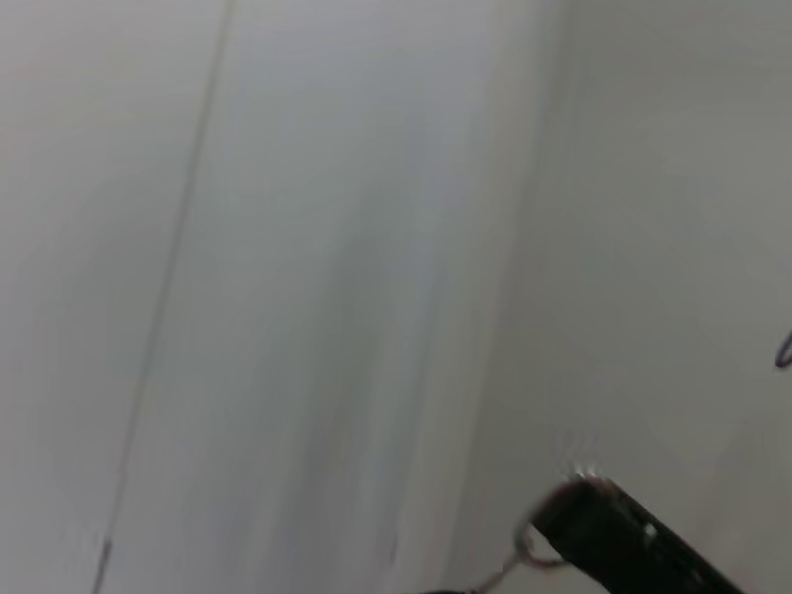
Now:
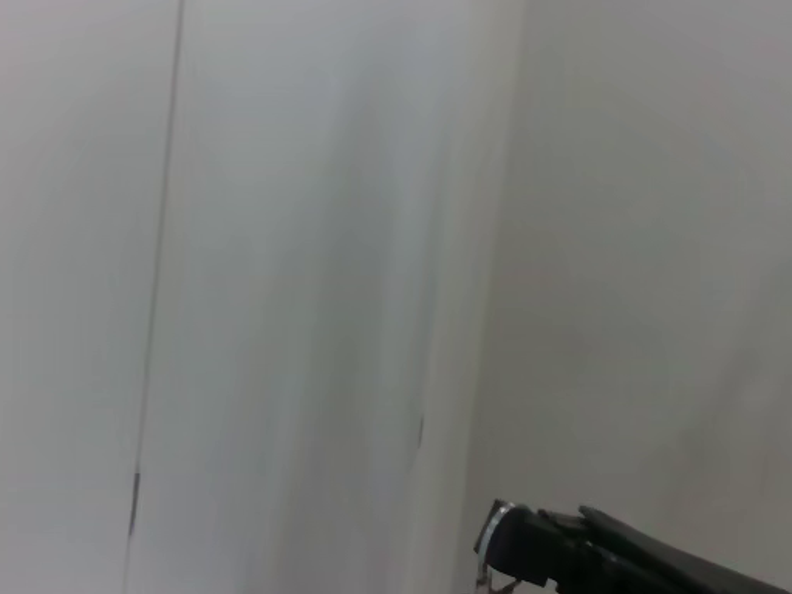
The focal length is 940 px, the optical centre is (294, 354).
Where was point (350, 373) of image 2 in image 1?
[327, 478]
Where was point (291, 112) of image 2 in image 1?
[290, 227]
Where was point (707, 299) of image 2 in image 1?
[684, 448]
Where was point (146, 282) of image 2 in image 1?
[139, 361]
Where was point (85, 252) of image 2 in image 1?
[87, 326]
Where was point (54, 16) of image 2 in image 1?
[85, 120]
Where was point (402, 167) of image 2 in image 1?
[394, 292]
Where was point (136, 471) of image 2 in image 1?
[110, 537]
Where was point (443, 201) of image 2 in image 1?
[432, 329]
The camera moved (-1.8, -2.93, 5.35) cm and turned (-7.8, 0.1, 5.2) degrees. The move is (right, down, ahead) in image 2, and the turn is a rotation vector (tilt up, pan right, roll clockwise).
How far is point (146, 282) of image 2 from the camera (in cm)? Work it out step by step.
Match in image 1: (139, 361)
Lens distortion: small
Without the rotation = (139, 361) rotated by (7.8, -0.1, -5.2) degrees = (132, 247)
Shift in y = 247 - 282 = -35 px
Pixels from centre = 247 - 354 = -107 px
Depth = (focal length × move down - pixels from centre × move ahead) / shift = (940 × (-2.93) - (-107) × 5.35) / (-35) = (-2754.2 - (-572.45)) / (-35) = -2181.75 / (-35) = 62.3 cm
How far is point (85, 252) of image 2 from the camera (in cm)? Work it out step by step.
Match in image 1: (87, 326)
Lens distortion: small
Without the rotation = (87, 326) rotated by (7.8, -0.1, -5.2) degrees = (75, 216)
Shift in y = 216 - 252 = -36 px
Pixels from centre = 216 - 354 = -138 px
Depth = (focal length × move down - pixels from centre × move ahead) / shift = (940 × (-2.93) - (-138) × 5.35) / (-36) = (-2754.2 - (-738.3)) / (-36) = -2015.9 / (-36) = 56.0 cm
